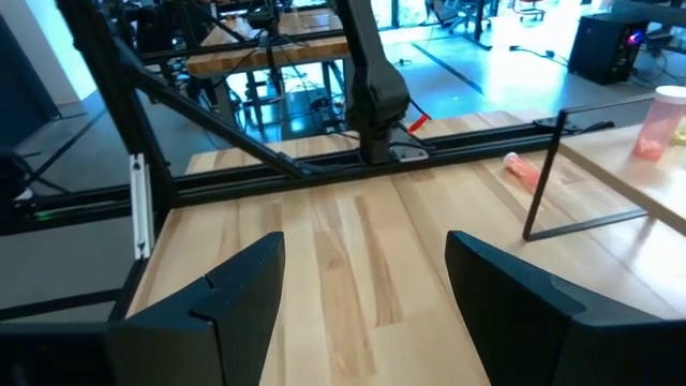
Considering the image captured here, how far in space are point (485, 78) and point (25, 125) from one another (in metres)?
4.000

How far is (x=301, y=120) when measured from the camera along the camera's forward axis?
239.4cm

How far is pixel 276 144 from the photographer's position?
0.729 meters

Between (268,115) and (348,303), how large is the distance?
2.356m

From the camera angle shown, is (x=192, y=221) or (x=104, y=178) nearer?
(x=192, y=221)

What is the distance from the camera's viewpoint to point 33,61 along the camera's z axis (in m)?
3.190

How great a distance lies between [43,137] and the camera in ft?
9.451

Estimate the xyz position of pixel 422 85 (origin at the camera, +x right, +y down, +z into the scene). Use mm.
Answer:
(729, -935, 3079)

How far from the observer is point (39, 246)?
1735 mm

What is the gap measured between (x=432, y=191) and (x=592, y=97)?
9.185 ft

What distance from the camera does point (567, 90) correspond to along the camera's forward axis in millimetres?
2733

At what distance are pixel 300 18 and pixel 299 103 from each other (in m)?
0.857

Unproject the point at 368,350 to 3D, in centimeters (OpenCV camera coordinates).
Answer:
(2.7, 15.9, 34.5)

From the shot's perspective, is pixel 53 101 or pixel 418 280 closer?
pixel 418 280

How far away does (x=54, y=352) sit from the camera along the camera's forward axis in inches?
1.35

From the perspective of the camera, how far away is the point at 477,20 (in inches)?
161.98

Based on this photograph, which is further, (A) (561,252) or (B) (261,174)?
(B) (261,174)

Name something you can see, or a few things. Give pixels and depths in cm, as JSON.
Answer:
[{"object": "orange bottle", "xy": [523, 169], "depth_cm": 56.2}]
